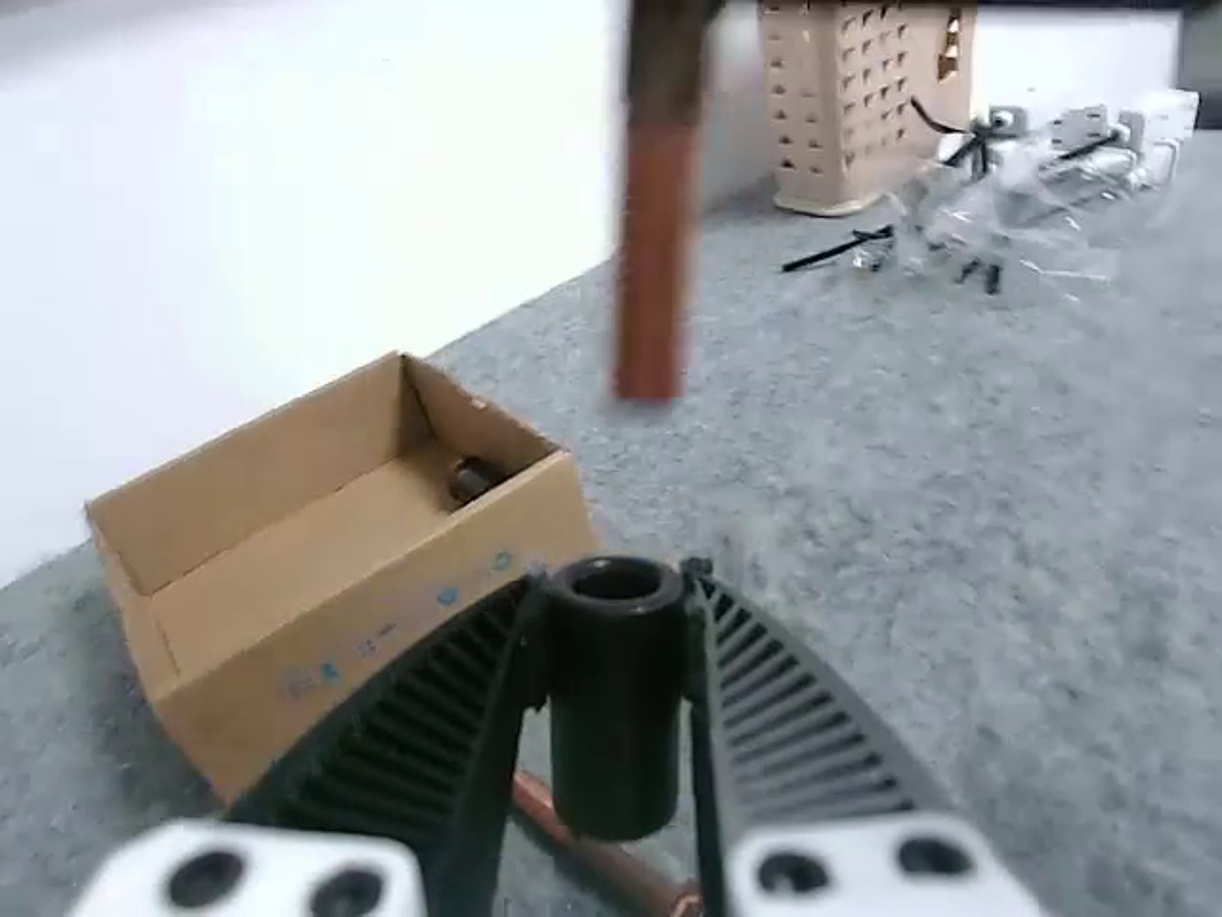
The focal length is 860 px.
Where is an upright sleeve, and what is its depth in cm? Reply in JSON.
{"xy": [615, 726], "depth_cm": 12.0}
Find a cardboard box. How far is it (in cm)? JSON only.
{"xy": [365, 633], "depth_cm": 28.0}
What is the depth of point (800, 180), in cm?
57.5
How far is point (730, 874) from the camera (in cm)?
7.4
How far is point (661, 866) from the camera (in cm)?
22.5
